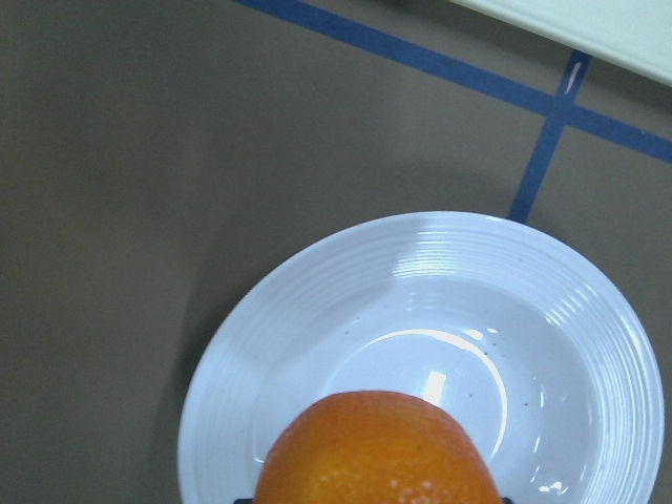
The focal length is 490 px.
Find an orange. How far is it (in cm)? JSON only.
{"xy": [368, 446], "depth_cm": 13.3}
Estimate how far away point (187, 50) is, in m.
0.22
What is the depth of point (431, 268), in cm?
20.9
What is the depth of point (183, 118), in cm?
22.2
